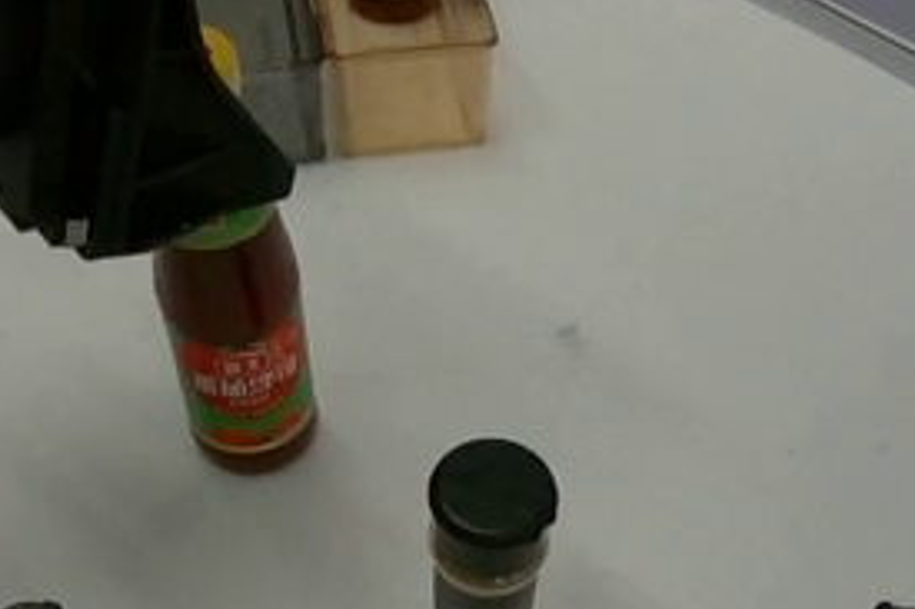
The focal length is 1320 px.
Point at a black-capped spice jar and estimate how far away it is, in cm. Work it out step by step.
Position in the image: (494, 490)
Edge pixels: (434, 560), (544, 560)
Span in pixels = 544 - 434 = 110 px
Actual span ~ 3.5 cm
Distance from the camera = focal length * actual span / span in pixels = 1320 * 3.5 / 110 = 42.0 cm
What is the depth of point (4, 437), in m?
0.542
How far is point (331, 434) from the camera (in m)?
0.547
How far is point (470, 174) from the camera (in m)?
0.641
